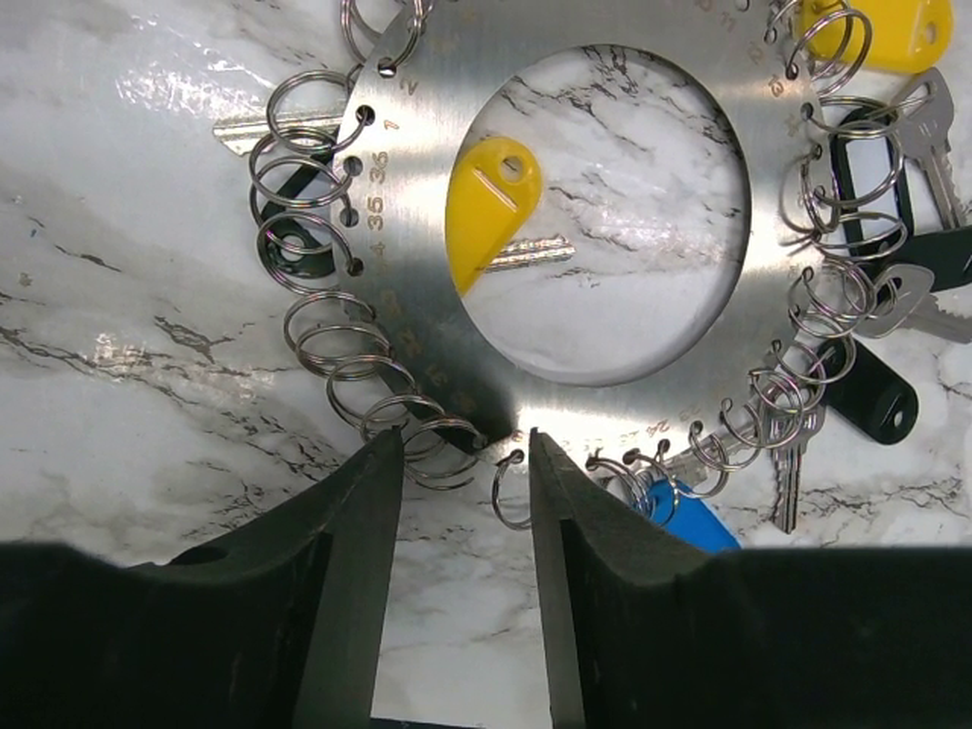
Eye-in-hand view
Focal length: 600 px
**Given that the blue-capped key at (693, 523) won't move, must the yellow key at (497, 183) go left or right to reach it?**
right

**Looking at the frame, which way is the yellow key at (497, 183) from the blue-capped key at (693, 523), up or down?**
up

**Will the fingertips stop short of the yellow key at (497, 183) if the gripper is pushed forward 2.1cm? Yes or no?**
yes

